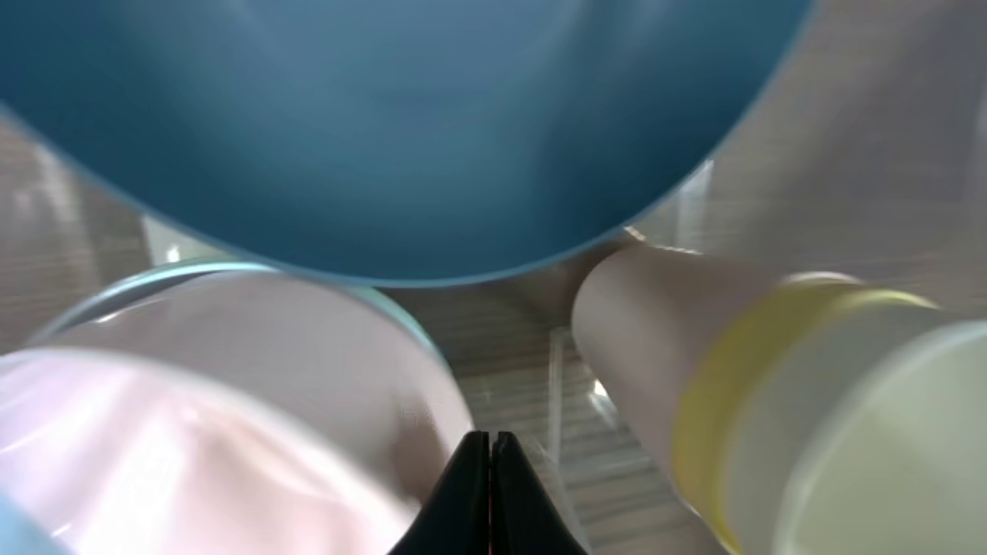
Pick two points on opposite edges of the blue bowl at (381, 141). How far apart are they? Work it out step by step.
Physical size ≈ 15.4 cm
Opposite edges: (50, 143), (717, 143)
Size in the image = 717 - 50 = 667 px
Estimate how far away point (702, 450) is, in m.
0.121
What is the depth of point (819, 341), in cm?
10.5
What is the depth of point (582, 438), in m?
0.237
